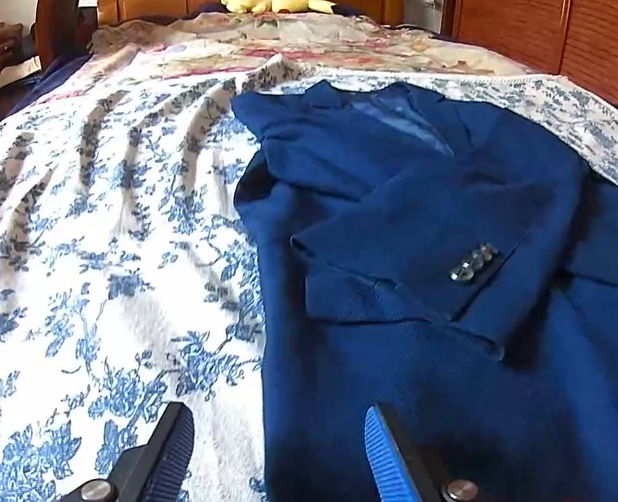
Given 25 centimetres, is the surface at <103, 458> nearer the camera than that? yep
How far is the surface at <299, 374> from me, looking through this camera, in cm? 14.6 centimetres
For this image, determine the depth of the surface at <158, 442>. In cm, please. 8.5 centimetres
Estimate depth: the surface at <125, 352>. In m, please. 0.165 metres
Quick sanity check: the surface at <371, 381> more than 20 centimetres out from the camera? nope
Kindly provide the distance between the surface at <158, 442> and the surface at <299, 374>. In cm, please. 7.0 centimetres
